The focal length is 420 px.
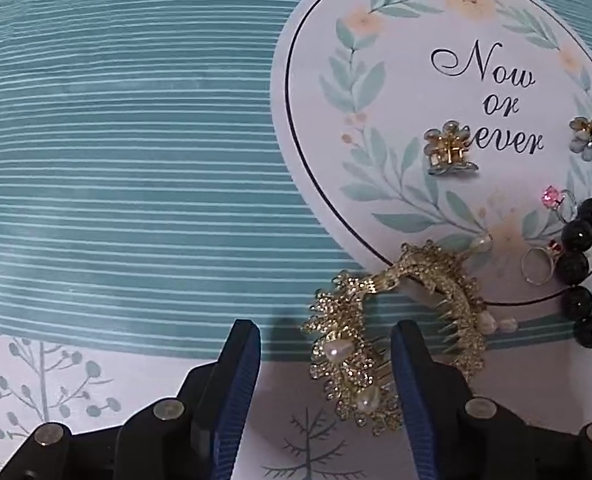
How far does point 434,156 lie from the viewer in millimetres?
160

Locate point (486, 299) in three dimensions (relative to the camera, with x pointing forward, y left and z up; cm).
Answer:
(15.5, -7.7, -2.5)

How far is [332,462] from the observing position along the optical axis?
138 millimetres

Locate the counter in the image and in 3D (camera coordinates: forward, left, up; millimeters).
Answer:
(81, 171), at (156, 90, 27)

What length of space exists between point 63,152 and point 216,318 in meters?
0.097

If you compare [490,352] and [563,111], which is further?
[563,111]

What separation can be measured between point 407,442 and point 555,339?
0.079 m

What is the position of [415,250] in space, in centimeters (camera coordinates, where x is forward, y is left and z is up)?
(15.1, -4.4, -0.4)

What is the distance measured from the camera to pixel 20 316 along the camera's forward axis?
142mm

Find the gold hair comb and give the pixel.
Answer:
(392, 327)

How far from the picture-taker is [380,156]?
16.5 cm

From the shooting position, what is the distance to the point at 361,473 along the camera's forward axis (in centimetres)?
13.7

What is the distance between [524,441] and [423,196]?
11.4 centimetres

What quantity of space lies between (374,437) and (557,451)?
85 millimetres

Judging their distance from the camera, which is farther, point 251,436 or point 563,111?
point 563,111

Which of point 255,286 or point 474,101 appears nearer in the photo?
point 255,286

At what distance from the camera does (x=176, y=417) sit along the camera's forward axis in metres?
0.078

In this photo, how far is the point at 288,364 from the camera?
0.477 feet

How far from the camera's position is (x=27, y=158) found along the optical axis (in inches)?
6.10
